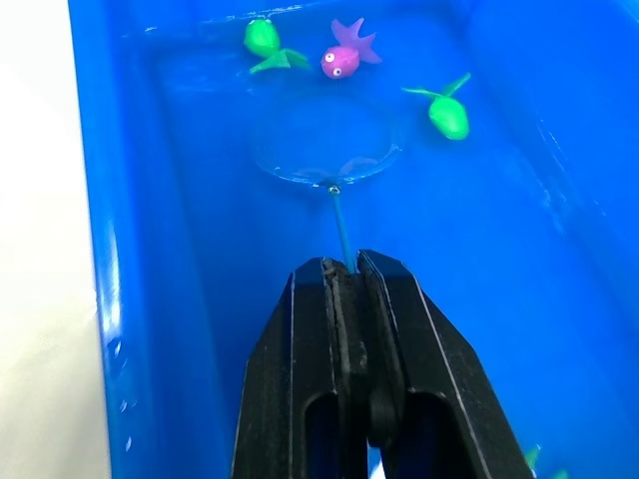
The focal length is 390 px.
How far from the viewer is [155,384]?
0.274 ft

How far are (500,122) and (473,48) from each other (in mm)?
46

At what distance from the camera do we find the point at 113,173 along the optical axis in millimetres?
97

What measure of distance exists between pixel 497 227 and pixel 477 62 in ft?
0.308

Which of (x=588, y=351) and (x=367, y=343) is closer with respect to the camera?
(x=367, y=343)

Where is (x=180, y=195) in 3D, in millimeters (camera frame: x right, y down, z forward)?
(-60, -18, 168)

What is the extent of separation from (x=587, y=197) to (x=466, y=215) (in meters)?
0.056

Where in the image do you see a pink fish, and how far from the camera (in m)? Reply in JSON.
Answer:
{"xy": [342, 57], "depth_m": 0.188}

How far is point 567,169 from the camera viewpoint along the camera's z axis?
7.23 inches

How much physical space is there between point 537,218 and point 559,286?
33 millimetres

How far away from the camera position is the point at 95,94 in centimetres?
10.7

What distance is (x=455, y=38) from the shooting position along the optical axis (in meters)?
0.214

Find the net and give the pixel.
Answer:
(324, 152)

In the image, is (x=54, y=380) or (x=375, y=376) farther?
(x=54, y=380)

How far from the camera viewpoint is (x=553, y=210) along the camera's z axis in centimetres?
18.3

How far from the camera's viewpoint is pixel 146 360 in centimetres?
8.2

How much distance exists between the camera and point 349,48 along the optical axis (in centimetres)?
19.5

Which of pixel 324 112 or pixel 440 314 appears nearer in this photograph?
pixel 440 314

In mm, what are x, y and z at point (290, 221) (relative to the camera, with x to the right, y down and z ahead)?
(-12, -6, 166)
